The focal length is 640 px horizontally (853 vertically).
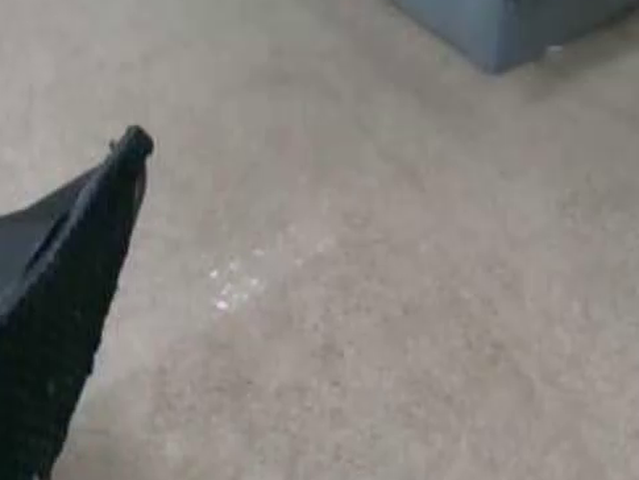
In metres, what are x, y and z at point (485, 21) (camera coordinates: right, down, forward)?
(0.216, -0.212, 0.808)

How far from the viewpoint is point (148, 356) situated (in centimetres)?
58.2

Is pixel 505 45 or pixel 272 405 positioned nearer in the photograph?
pixel 272 405

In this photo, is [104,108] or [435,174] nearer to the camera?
[435,174]

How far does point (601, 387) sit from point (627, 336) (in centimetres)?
5.7

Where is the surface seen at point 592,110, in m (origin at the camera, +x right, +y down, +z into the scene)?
(0.349, -0.124, 0.787)

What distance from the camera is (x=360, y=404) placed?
53.7 cm

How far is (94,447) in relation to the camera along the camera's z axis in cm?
53.2

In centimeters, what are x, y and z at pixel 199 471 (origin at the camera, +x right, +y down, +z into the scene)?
(-9.0, 13.2, 51.0)

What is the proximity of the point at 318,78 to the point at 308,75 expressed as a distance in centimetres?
1.4

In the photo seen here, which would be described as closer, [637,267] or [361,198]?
[637,267]

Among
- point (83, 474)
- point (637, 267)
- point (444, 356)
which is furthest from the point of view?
point (637, 267)

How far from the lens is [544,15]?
0.82 m

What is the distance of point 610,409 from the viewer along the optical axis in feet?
1.70

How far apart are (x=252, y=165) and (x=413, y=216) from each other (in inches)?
7.64

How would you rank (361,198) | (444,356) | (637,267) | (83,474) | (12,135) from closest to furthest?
(83,474) → (444,356) → (637,267) → (361,198) → (12,135)

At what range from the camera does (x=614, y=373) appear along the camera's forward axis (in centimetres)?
53.9

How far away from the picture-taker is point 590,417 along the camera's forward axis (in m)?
0.52

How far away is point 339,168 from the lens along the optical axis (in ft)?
2.41

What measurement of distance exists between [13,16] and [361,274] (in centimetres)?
68.3

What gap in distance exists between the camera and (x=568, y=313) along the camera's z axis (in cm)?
58.4

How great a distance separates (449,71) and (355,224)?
0.905 feet

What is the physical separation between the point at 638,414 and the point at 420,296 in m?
0.20
